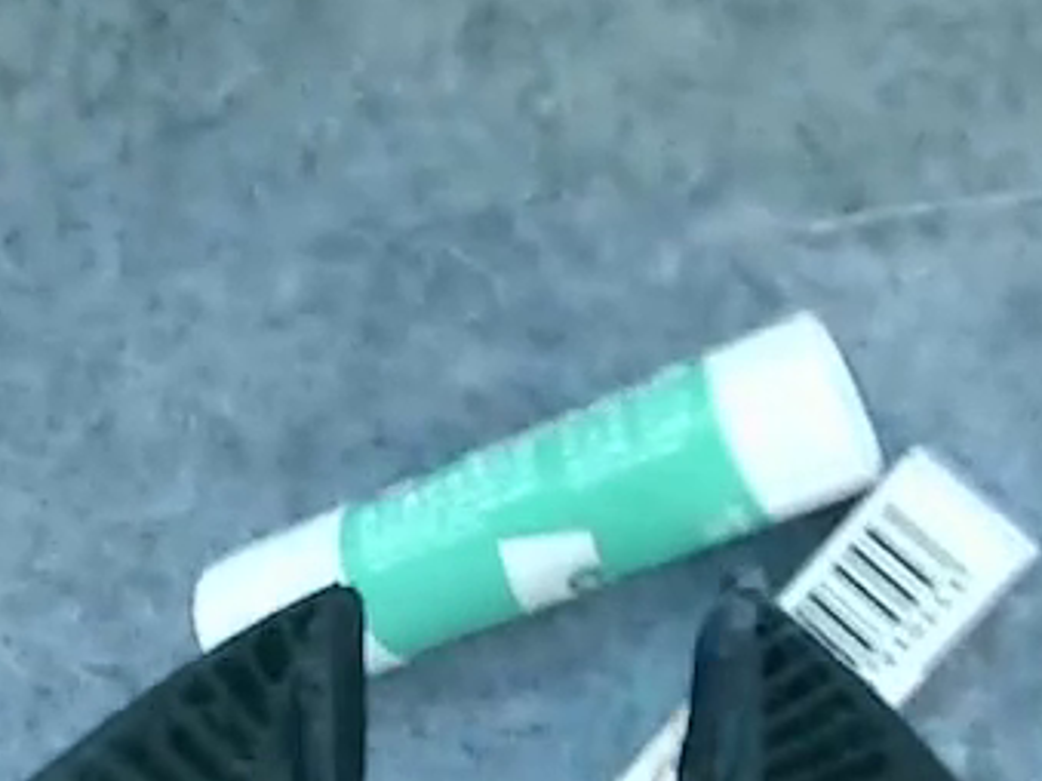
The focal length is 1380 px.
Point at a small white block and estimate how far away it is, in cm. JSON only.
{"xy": [911, 567], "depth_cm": 14.0}
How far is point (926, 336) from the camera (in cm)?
15.4
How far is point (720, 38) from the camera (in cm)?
16.1
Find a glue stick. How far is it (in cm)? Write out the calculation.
Location: (533, 496)
Edges: (498, 442), (561, 599)
Size in the image = √((561 - 498)² + (599 - 442)²) = 169 px
Physical size ≈ 1.9 cm
Distance = focal length · physical size / size in the image = 1380 · 1.9 / 169 = 15.5 cm
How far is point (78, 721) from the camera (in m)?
0.197
